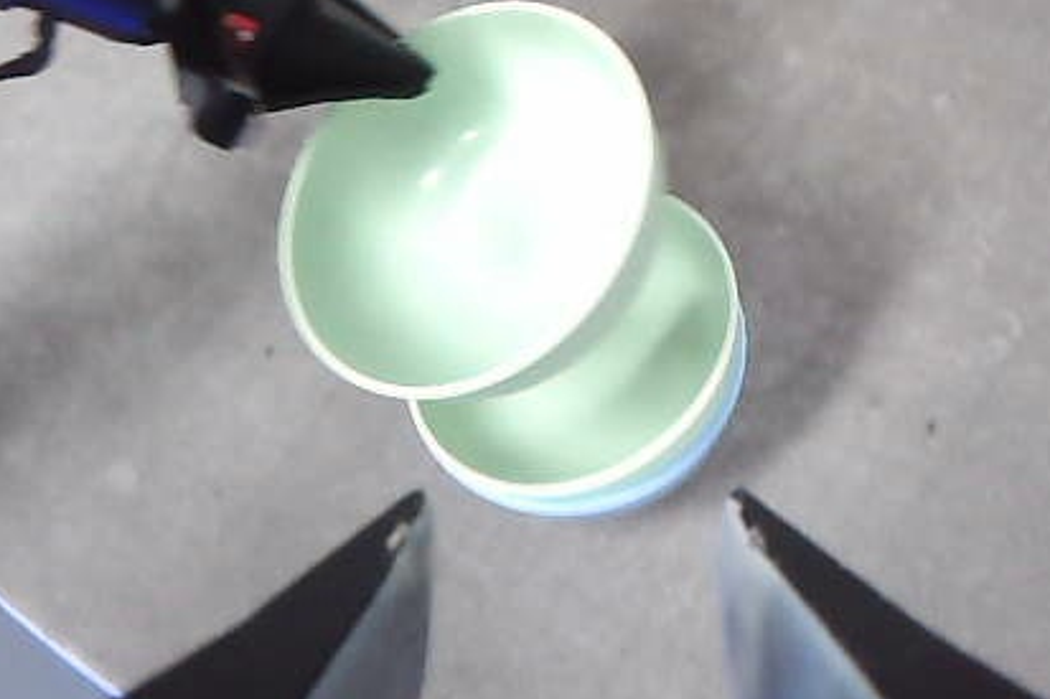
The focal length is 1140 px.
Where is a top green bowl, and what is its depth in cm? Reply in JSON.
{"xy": [461, 219], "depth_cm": 42.1}
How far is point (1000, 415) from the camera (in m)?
0.453
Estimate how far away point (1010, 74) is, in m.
0.534
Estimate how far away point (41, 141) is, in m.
0.641
